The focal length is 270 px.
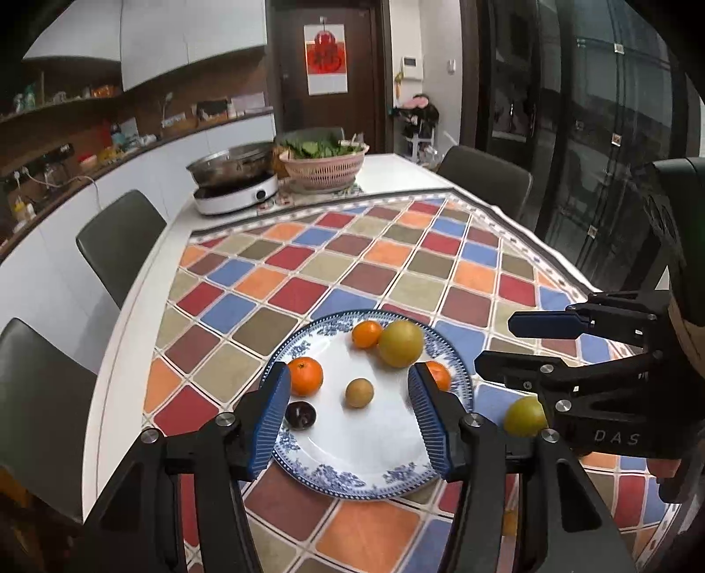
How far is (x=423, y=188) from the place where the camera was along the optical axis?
0.70 meters

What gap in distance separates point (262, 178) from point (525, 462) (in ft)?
2.46

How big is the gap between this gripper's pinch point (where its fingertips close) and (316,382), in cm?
13.6

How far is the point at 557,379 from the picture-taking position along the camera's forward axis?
8.9 cm

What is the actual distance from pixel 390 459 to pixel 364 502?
4.6cm

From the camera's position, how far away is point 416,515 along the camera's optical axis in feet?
0.56

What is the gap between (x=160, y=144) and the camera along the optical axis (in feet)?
4.09

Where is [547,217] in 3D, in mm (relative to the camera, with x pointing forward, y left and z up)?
(1173, -1108, 461)

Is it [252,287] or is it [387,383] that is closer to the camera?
[387,383]

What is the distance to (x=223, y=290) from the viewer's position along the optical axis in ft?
1.33

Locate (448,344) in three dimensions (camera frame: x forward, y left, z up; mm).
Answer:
(288, -111, -51)

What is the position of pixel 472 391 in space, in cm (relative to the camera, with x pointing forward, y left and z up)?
(24.2, -12.4, -9.2)

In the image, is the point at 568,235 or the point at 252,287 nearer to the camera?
the point at 252,287

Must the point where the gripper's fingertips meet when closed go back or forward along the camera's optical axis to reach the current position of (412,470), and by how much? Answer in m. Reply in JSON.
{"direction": "forward", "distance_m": 0.064}

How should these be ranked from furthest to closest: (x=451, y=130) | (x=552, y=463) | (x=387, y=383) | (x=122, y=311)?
(x=451, y=130), (x=122, y=311), (x=387, y=383), (x=552, y=463)

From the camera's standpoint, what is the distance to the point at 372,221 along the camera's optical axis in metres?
0.55

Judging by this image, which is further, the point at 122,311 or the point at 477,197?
the point at 477,197

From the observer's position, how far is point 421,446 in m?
0.21

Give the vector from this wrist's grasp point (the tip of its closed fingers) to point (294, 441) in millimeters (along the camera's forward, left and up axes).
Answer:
(91, 50, -96)

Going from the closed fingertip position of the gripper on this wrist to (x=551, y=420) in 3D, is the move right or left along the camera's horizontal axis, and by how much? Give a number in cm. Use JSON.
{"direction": "right", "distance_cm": 7.8}

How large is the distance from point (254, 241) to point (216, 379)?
0.32m

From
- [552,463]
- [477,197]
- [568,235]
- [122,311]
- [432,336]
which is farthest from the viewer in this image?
[568,235]

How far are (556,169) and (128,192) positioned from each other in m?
1.88

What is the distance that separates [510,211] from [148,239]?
1068 millimetres

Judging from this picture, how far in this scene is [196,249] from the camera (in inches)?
20.46

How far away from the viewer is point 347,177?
664 millimetres

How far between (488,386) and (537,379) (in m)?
0.18
